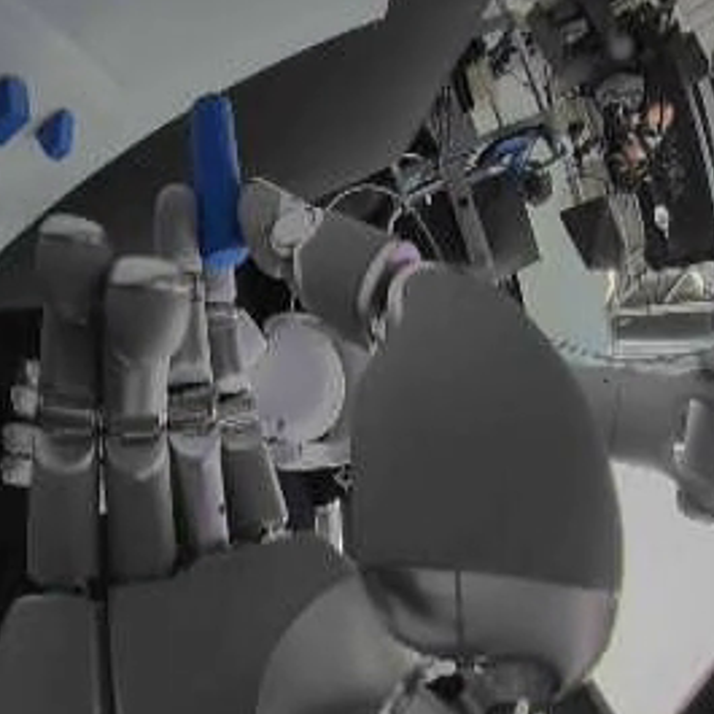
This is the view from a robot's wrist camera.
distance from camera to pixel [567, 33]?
1575 millimeters

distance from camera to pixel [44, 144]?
122 millimeters

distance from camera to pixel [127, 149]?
202 millimeters

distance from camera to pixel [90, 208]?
243 millimeters

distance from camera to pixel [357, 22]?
198 millimeters

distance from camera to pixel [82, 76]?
118 millimeters

